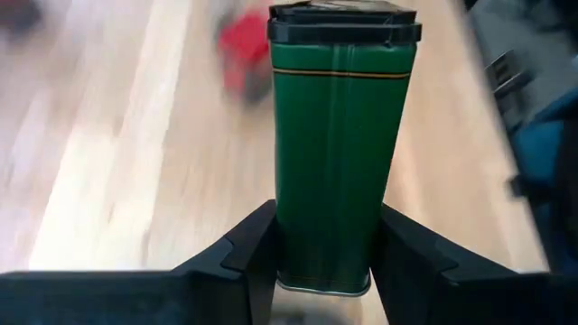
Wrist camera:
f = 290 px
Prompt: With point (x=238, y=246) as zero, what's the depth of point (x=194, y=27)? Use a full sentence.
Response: The range offset of point (x=194, y=27) beyond point (x=238, y=246) is 30.6 centimeters.

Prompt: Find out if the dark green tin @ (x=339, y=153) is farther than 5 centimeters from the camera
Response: yes

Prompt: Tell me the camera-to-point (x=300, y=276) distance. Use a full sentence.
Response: Point (x=300, y=276) is at a depth of 9.0 centimeters.

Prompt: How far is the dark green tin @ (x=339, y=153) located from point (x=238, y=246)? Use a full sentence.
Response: The actual distance between the dark green tin @ (x=339, y=153) and point (x=238, y=246) is close to 3.3 centimeters.

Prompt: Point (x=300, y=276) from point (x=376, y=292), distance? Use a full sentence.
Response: Point (x=300, y=276) and point (x=376, y=292) sit about 22.3 centimeters from each other.

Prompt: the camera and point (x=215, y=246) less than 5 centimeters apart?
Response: no

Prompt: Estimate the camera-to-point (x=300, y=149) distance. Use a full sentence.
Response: Seen from the camera, point (x=300, y=149) lies at a depth of 7.5 centimeters.

